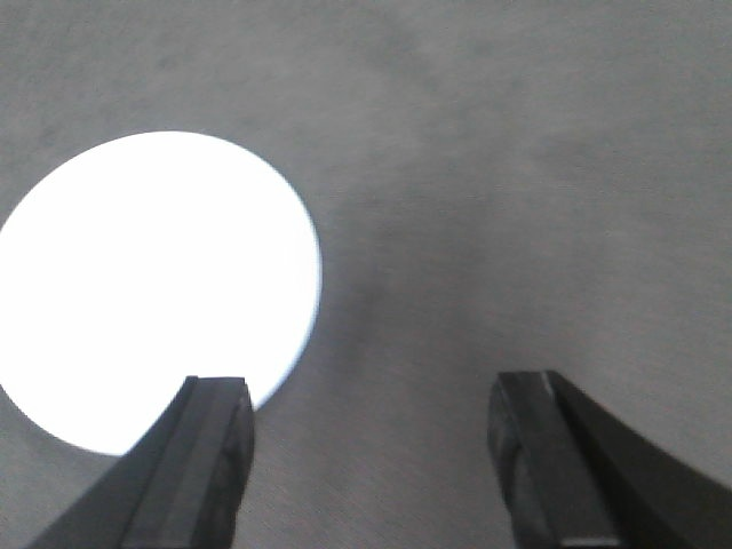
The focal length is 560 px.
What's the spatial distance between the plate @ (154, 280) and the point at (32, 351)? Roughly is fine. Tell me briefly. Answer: Somewhere around 7cm.
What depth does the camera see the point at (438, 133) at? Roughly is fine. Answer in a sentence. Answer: Its depth is about 37cm.
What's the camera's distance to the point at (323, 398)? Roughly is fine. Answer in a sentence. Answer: It's 31cm away.
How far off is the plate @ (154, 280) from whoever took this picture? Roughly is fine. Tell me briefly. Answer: Around 33cm.
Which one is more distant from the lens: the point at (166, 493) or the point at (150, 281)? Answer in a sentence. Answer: The point at (150, 281) is further.
